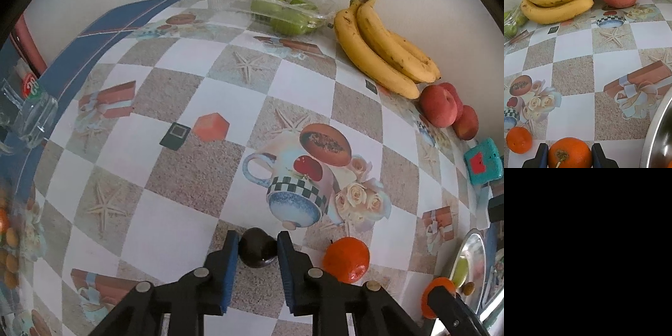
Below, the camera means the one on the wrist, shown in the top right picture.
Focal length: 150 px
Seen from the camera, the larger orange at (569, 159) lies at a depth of 91 mm.
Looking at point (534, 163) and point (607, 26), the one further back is point (607, 26).
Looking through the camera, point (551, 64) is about 243 mm away.
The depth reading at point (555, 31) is 285 mm.
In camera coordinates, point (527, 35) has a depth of 317 mm.
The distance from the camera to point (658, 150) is 124 mm.
